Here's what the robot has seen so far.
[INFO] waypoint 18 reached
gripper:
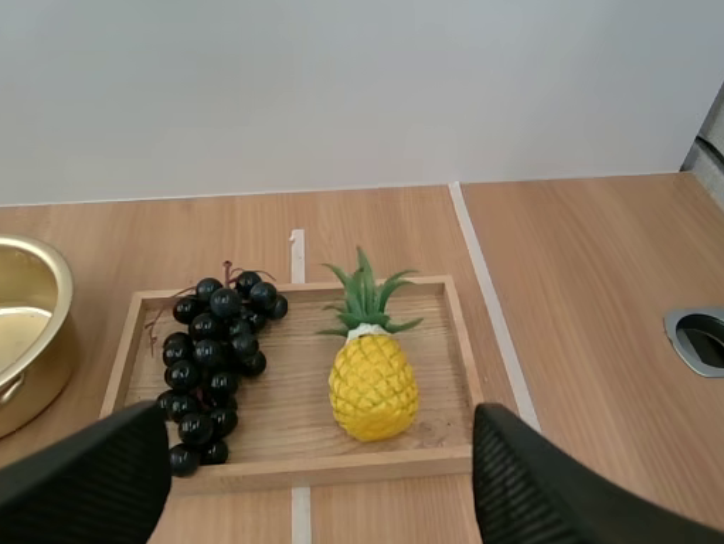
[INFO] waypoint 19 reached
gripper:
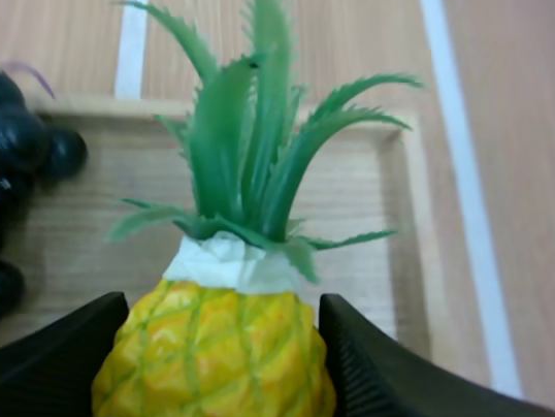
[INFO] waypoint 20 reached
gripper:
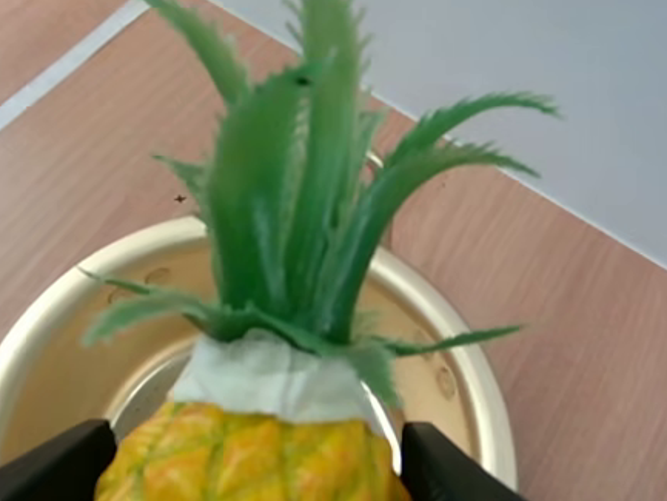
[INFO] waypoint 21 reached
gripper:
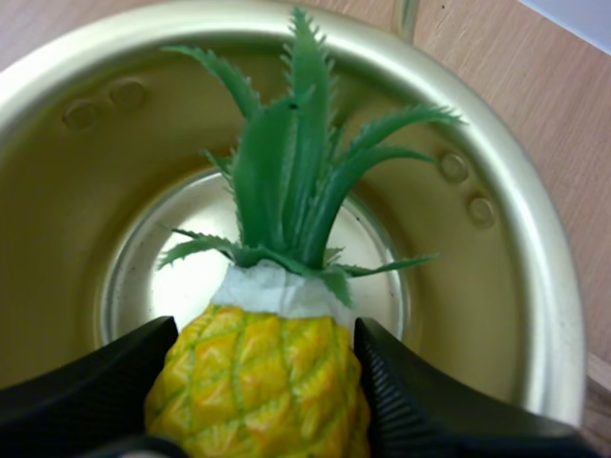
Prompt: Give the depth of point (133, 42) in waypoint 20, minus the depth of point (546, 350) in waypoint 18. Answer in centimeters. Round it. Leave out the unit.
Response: -9

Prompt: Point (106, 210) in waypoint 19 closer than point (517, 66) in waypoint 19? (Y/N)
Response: Y

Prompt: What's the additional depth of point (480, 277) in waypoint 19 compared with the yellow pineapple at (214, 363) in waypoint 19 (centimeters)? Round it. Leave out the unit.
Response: 10

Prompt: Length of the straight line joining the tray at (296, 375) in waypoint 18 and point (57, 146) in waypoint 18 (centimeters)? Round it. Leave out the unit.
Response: 32

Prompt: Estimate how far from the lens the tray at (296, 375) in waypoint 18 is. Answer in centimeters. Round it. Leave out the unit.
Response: 41

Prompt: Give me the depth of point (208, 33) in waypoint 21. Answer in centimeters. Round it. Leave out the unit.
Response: 10

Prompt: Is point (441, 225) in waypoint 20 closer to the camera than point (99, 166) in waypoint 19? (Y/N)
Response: N

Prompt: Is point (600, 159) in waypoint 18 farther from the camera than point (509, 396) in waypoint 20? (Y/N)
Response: Y

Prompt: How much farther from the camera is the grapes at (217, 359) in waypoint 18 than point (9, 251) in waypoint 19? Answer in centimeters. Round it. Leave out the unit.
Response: 21

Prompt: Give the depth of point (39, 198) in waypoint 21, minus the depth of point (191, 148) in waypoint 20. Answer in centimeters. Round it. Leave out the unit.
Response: -20

